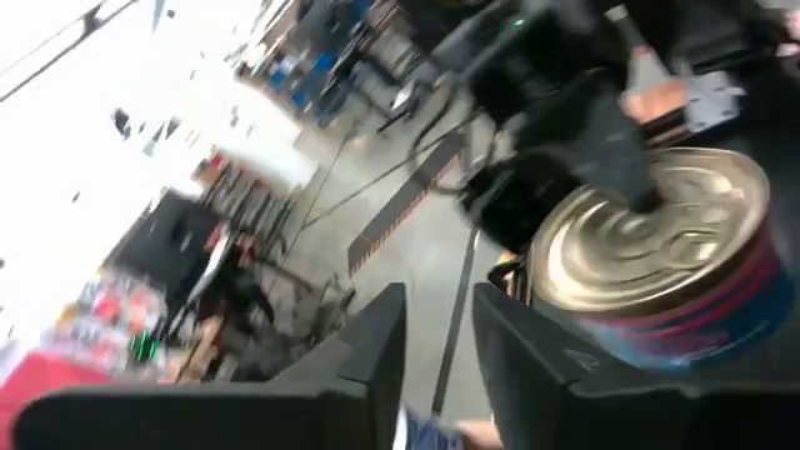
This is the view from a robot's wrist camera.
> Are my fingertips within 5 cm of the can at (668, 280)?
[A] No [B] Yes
A
